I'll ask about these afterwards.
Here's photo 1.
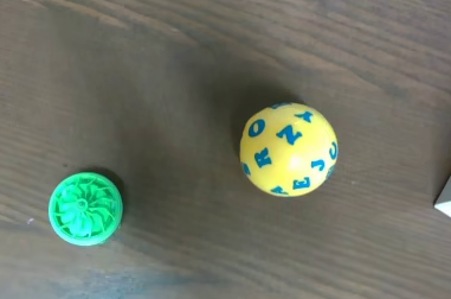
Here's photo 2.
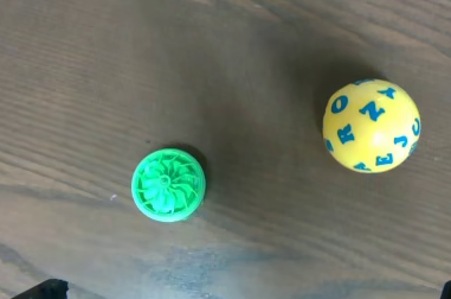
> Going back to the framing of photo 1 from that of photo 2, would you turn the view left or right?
right
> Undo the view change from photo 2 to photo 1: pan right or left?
left
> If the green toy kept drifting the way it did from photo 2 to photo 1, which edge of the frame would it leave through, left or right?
left
